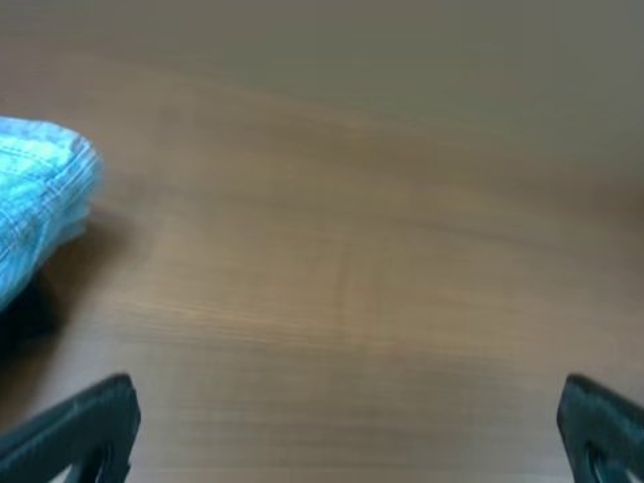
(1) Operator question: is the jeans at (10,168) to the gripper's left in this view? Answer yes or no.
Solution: yes
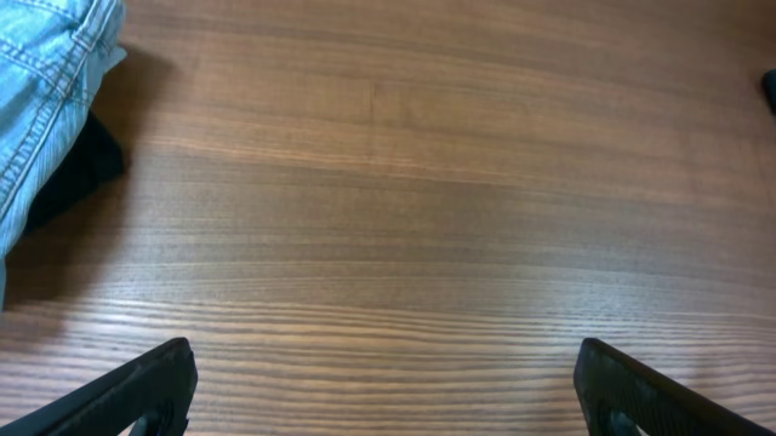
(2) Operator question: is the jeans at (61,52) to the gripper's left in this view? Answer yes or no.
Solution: yes
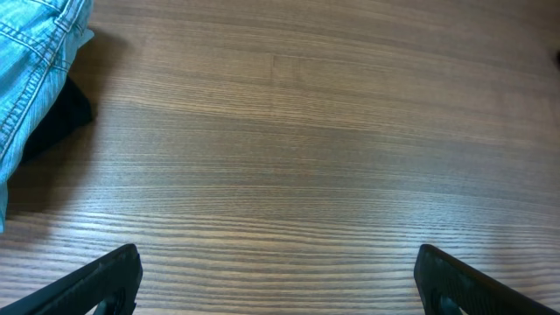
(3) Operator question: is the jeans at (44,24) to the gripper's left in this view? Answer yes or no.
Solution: yes
